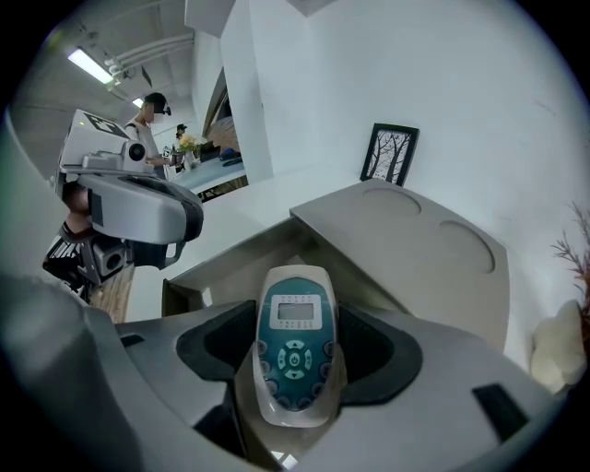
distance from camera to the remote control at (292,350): 70 millimetres.
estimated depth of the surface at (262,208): 296 millimetres.
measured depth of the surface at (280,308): 86 millimetres.
